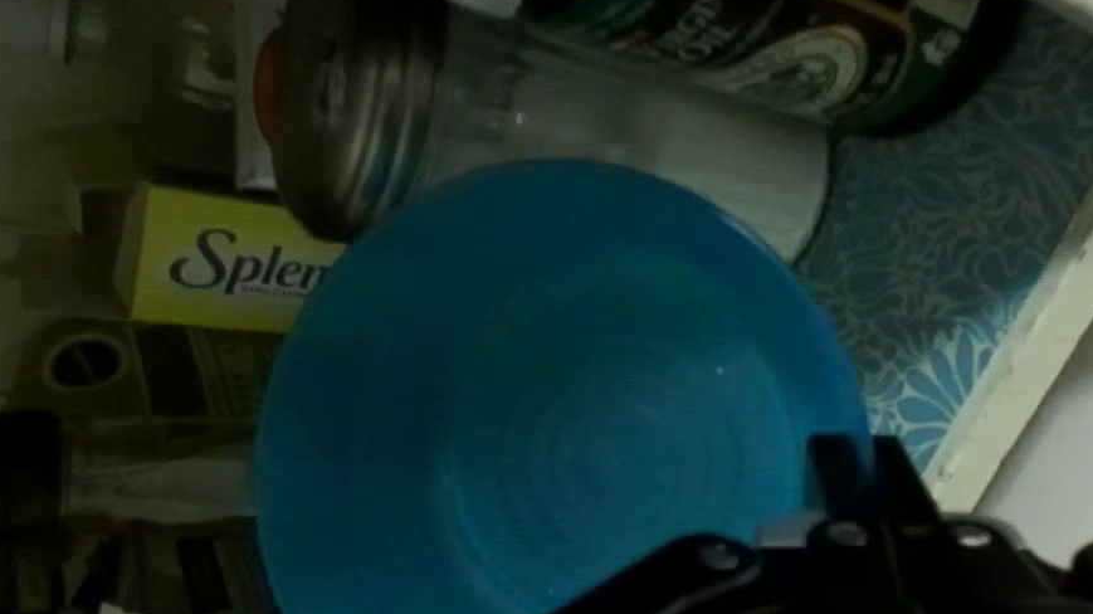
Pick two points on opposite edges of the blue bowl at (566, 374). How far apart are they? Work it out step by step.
Physical span ≈ 11.7 cm
Edges: (259, 524), (788, 270)
Apparent span = √((788 − 259)² + (524 − 270)²) = 587 px
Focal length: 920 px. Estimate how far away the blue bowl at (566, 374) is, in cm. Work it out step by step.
Distance from the camera = focal length × physical span / apparent span = 920 × 11.7 / 587 = 18.3 cm
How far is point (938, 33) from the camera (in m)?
0.20
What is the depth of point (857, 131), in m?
0.24
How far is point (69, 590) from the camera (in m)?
0.41
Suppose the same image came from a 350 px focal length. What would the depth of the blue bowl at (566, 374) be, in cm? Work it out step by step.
Distance from the camera = focal length × physical span / apparent span = 350 × 11.7 / 587 = 7.0 cm
